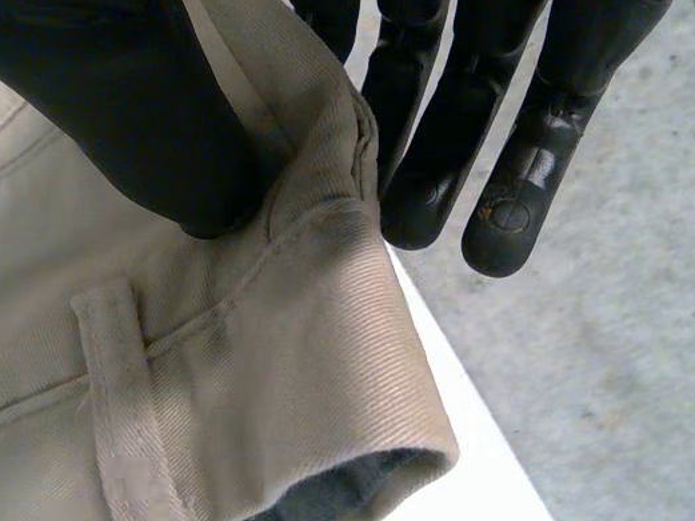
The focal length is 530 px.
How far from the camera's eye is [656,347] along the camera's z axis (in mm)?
586

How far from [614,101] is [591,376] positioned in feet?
1.028

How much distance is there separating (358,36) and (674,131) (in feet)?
1.315

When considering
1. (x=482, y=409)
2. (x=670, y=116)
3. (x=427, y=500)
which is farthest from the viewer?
(x=482, y=409)

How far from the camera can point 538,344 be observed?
645 mm

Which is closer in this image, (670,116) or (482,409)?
(670,116)

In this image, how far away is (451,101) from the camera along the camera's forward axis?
0.130 m

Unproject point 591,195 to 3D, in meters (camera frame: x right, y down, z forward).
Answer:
(0.277, -0.074, 0.601)

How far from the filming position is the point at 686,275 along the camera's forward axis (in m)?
0.566

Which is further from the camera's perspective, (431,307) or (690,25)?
(431,307)

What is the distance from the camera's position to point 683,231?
0.563 m

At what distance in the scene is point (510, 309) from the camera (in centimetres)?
65.6

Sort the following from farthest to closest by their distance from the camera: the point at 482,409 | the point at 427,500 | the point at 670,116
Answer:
the point at 482,409 > the point at 670,116 > the point at 427,500

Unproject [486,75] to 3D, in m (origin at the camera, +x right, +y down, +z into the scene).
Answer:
(0.034, -0.045, 0.129)

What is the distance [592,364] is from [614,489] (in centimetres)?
15.1

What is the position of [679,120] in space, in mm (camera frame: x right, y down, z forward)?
(348, -147, 555)

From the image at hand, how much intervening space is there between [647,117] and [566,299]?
0.217 m

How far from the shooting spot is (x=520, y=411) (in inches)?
26.08

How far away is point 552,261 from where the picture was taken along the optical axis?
627mm

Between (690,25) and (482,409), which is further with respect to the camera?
(482,409)

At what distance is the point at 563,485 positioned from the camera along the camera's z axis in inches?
25.48

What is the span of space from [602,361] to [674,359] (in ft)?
0.236

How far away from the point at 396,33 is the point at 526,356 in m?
0.584
